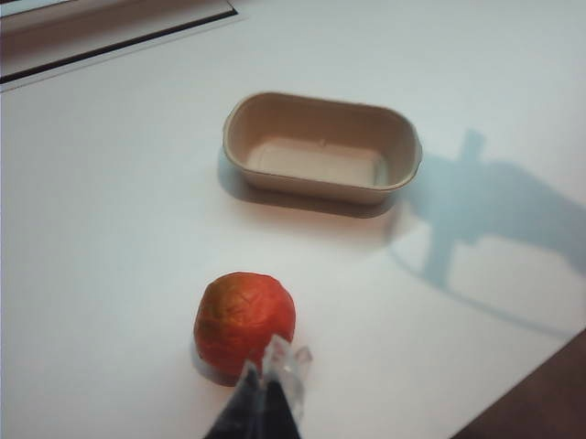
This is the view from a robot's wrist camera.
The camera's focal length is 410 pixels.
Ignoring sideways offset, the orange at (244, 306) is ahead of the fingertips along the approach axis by 15.2 cm.
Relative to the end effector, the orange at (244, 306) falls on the left.
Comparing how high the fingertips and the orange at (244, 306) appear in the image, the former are lower.
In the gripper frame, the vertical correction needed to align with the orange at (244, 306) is 10.7 cm down.
